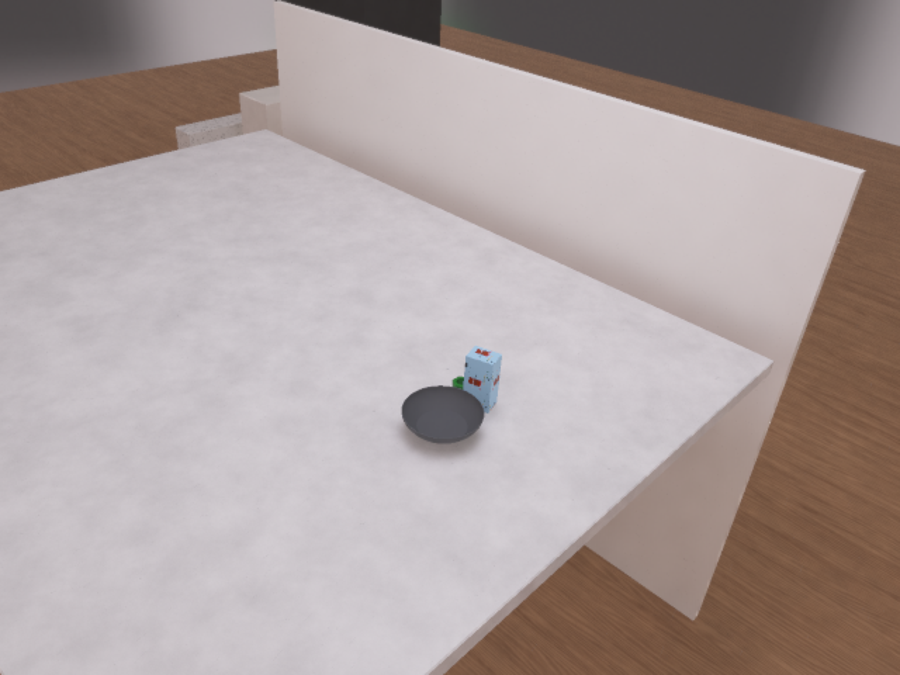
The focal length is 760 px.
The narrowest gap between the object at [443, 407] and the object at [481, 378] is 6 millimeters.
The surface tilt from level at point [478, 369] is 89 deg.
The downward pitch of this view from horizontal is 34 deg.
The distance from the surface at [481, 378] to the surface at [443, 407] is 72 millimeters.
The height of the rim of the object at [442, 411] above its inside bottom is 27 millimeters.
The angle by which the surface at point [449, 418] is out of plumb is 89 deg.
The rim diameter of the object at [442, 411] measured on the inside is 113 millimeters.
